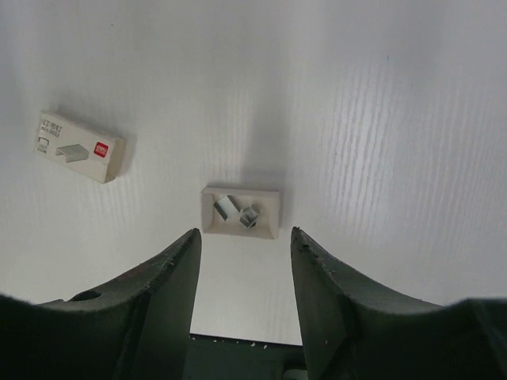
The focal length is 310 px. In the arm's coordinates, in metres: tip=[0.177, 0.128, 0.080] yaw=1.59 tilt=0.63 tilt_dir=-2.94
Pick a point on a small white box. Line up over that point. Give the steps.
Small white box: at (90, 152)
Spot straight below the gripper: (260, 196)
Error right in the image: about -0.111 m
Error up in the image: about 0.030 m
Image right, in the arm's axes = (cos(yaw), sin(yaw)) = (cos(1.59), sin(1.59)) = (-0.019, 1.000)
Image up, in the arm's axes = (-sin(yaw), cos(yaw)) = (-1.000, -0.019)
Move = error right * image right + error up * image up = -0.111 * (-0.019, 1.000) + 0.030 * (-1.000, -0.019) = (-0.028, -0.112) m
Target = tip + move = (0.177, 0.128) + (-0.028, -0.112) = (0.149, 0.016) m
Distance to move = sqrt((-0.028)^2 + (-0.112)^2) = 0.115 m
Already lined up (within 0.02 m)? 0.115 >= 0.02, so no
